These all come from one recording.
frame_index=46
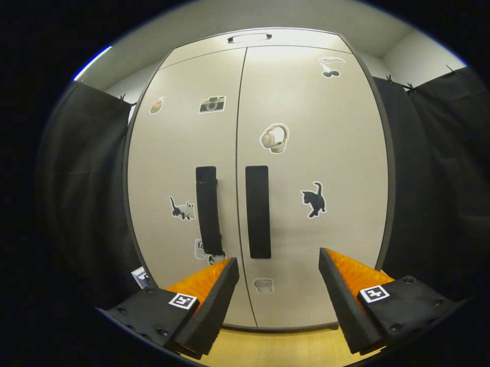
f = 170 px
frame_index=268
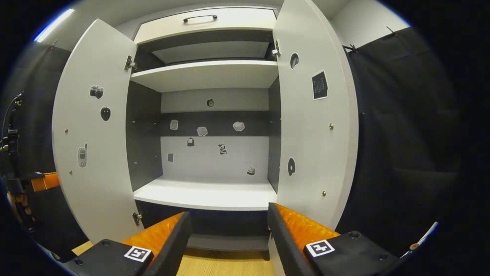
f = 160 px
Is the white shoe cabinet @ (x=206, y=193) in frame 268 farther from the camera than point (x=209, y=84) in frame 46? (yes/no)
yes
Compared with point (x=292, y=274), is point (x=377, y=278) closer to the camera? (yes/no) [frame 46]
yes
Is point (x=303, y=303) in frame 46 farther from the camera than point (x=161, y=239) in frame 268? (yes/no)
yes
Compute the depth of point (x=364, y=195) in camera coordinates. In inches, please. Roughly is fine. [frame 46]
around 9 inches
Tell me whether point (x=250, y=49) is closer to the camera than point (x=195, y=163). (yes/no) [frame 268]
yes
